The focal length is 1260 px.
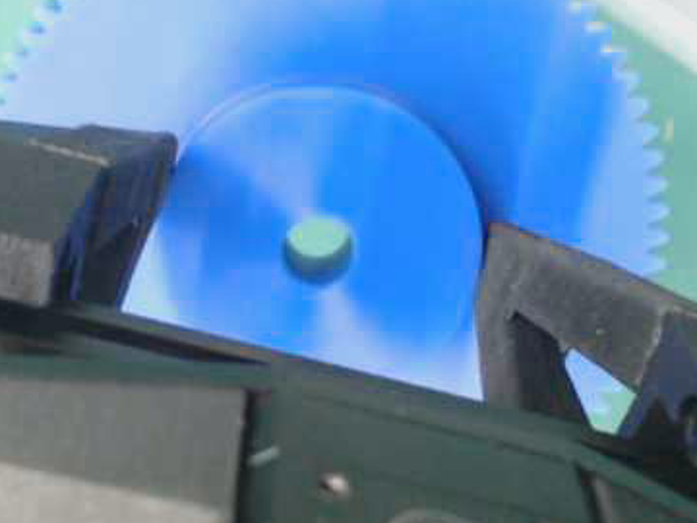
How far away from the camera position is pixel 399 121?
0.574 feet

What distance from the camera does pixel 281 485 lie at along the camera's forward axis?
0.292 ft

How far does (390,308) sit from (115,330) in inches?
2.49

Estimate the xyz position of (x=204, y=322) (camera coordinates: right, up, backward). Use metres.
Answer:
(-0.021, -0.009, -0.180)

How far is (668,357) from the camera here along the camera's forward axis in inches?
5.37

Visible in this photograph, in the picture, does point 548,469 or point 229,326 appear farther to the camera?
point 229,326

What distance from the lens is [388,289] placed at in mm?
180

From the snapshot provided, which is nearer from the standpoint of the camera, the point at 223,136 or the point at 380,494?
the point at 380,494

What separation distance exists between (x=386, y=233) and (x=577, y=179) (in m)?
0.029

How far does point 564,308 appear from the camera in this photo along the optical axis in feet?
0.531

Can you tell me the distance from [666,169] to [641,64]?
0.083ft

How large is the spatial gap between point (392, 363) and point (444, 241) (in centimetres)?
1.9

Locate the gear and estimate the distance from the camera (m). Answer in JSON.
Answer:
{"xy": [353, 16], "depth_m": 0.177}

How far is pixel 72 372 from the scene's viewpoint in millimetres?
100

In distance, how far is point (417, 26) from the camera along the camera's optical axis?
0.177 meters

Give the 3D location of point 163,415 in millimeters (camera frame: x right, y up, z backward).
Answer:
(-14, -12, -98)

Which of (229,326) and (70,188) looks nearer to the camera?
(70,188)

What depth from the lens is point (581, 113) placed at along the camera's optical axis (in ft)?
0.591
